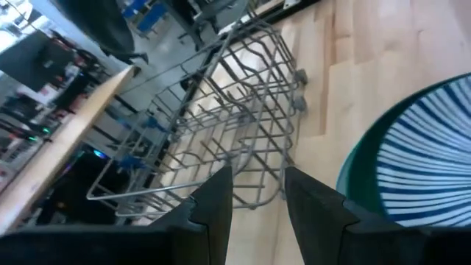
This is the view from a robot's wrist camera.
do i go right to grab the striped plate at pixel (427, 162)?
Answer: yes
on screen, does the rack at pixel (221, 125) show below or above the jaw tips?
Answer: above
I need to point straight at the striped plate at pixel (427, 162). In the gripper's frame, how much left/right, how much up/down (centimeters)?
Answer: right 16.1 centimetres, down 4.1 centimetres
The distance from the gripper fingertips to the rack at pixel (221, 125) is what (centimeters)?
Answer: around 42.0 centimetres
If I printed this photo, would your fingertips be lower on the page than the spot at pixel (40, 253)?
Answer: no
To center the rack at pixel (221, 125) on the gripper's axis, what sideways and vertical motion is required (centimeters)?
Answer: left 4.6 centimetres, down 10.4 centimetres
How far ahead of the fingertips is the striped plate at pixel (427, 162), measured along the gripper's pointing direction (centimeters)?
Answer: around 9.6 centimetres
